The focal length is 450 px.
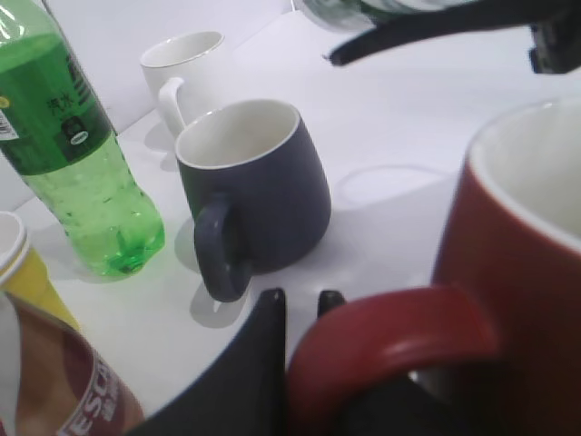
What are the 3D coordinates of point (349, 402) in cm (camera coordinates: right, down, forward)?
(0.9, 3.1, 6.9)

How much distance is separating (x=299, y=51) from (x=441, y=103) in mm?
247

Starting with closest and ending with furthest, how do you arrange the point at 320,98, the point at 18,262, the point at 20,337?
the point at 20,337 → the point at 18,262 → the point at 320,98

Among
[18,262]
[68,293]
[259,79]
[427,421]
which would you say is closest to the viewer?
[427,421]

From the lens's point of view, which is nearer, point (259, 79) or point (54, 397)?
point (54, 397)

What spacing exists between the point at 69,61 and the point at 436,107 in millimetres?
290

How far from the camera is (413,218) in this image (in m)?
0.296

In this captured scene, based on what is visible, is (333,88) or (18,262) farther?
(333,88)

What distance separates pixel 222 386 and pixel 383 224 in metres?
0.235

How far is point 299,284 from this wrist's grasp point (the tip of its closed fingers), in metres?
0.154

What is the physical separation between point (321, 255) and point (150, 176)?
0.208 metres

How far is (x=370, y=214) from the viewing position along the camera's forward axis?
1.009 feet

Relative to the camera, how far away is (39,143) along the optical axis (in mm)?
247

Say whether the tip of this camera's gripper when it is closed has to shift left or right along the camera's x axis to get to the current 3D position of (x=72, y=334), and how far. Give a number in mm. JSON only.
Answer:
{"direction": "left", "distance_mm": 89}

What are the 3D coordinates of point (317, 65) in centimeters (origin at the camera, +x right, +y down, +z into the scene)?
(3.1, -16.2, 53.2)

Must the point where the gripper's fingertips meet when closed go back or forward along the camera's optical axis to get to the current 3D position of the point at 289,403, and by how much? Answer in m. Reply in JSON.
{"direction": "back", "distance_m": 0.045}

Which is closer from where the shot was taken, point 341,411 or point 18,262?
point 341,411

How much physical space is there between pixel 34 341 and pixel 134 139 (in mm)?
362

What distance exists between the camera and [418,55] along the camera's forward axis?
485 mm

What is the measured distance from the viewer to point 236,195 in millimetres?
242

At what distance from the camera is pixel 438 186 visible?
31.4 cm

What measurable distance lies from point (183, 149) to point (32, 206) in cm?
24.0

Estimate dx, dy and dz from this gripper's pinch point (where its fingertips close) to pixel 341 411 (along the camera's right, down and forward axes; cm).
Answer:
(0.5, -0.2, -4.7)

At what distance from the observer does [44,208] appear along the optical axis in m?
0.417

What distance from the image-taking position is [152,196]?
391mm

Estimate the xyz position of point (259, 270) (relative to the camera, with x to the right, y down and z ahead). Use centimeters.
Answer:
(-2.0, 4.2, 27.7)

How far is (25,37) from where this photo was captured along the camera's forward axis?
0.231 metres
